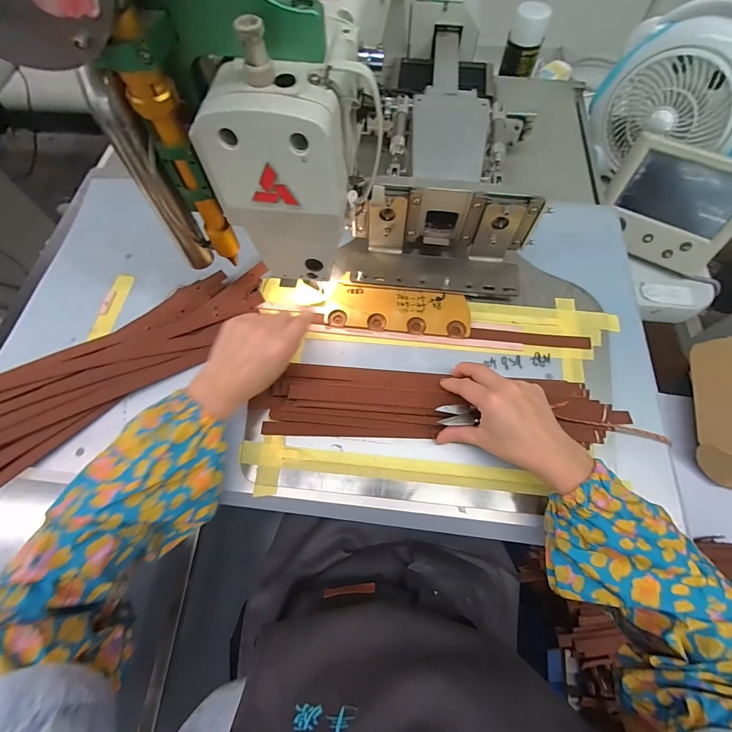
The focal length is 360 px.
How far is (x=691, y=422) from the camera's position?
71.6 centimetres

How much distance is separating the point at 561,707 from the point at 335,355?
1.222 feet

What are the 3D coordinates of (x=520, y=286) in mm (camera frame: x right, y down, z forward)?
(204, -105, 480)

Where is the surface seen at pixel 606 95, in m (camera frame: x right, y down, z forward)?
(0.425, -0.479, 0.646)

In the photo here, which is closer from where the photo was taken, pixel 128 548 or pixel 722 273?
pixel 128 548

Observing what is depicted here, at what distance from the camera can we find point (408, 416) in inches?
15.89

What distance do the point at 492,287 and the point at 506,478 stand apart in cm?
23.5

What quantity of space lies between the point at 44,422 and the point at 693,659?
648 mm

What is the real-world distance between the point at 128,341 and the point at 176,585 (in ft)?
2.333

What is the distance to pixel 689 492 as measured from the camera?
0.708 meters

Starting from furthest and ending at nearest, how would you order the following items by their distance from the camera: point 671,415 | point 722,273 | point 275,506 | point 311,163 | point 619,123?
point 722,273 → point 671,415 → point 619,123 → point 275,506 → point 311,163

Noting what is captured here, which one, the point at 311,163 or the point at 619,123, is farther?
the point at 619,123

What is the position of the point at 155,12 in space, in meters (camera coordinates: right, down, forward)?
(-0.133, -0.224, 0.231)

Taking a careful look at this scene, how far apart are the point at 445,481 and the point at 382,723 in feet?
0.685

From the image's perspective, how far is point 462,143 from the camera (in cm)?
46.3

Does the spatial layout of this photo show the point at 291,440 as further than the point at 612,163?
No

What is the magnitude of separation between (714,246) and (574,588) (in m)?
0.594

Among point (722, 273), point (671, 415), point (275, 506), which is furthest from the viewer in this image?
point (722, 273)

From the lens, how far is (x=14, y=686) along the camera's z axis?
0.691 ft

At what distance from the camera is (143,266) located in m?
0.506

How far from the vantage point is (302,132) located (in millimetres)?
242

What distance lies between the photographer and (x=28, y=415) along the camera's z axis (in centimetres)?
40.6

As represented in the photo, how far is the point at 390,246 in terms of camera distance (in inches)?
18.91
